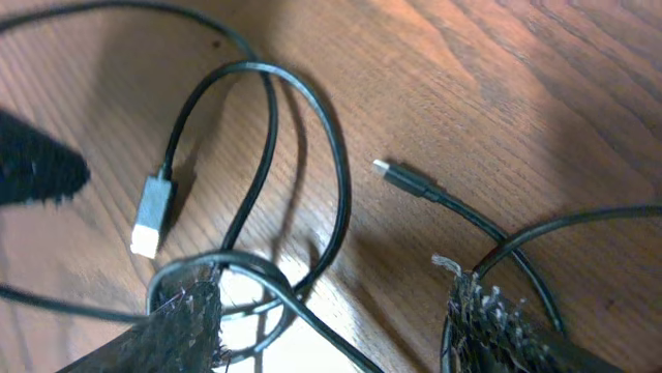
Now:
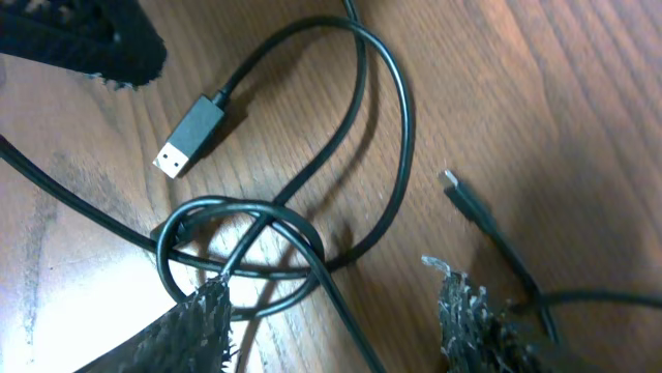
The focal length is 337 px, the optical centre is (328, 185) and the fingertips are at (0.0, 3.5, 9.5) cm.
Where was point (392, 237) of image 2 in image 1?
[352, 236]
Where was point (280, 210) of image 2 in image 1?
[230, 253]
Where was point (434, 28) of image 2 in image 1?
[329, 32]
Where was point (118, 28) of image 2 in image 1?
[28, 159]
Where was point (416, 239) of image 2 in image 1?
[375, 230]
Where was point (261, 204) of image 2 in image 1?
[215, 253]
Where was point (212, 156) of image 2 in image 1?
[179, 223]
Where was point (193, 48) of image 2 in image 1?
[136, 135]
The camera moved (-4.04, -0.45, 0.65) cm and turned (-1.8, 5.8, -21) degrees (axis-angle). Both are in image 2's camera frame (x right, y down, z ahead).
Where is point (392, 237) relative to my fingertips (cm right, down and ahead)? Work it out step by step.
Same point in image 1: (352, 236)
Lens distortion: small
Without the rotation = (352, 236) rotated by (1.8, -5.8, 21) degrees = (301, 224)
Parallax in x = 301 − 392 = -91 px
Pixels from centre = 301 − 328 = -27 px
Depth = (focal length × move right − pixels from centre × move ahead) / parallax = (337 × (-4.04) − (-27) × 0.65) / (-91) = (-1361.48 − (-17.55)) / (-91) = -1343.93 / (-91) = 14.8 cm
Right of the camera = (x − centre x) × depth / focal length = (392 − 328) × 14.8 / 337 = 2.8 cm
Down from the camera = (y − centre y) × depth / focal length = (237 − 185) × 14.8 / 337 = 2.3 cm
From the fingertips = (right, down, depth) − fingertips = (2.8, 2.3, 14.8) − (0.0, 3.5, 9.5) = (2.8, -1.2, 5.3) cm
Between the fingers? no
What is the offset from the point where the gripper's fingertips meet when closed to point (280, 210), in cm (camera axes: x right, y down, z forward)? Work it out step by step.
Same point in image 1: (230, 253)
Lens distortion: small
Without the rotation = (230, 253) rotated by (1.8, -5.8, 21) degrees = (176, 197)
Parallax in x = 176 − 280 = -104 px
Pixels from centre = 176 − 328 = -152 px
Depth = (focal length × move right − pixels from centre × move ahead) / parallax = (337 × (-4.04) − (-152) × 0.65) / (-104) = (-1361.48 − (-98.8)) / (-104) = -1262.68 / (-104) = 12.1 cm
Right of the camera = (x − centre x) × depth / focal length = (280 − 328) × 12.1 / 337 = -1.7 cm
Down from the camera = (y − centre y) × depth / focal length = (210 − 185) × 12.1 / 337 = 0.9 cm
From the fingertips = (right, down, depth) − fingertips = (-1.7, 0.9, 12.1) − (0.0, 3.5, 9.5) = (-1.7, -2.6, 2.6) cm
Between the fingers? no
